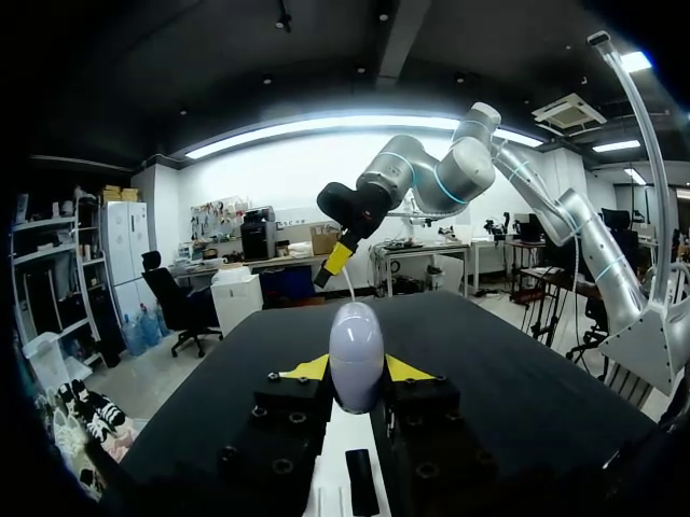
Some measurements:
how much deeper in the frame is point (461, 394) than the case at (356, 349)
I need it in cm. 18 centimeters
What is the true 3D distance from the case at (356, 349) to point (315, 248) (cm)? 244 centimeters
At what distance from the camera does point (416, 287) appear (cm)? 283 centimeters
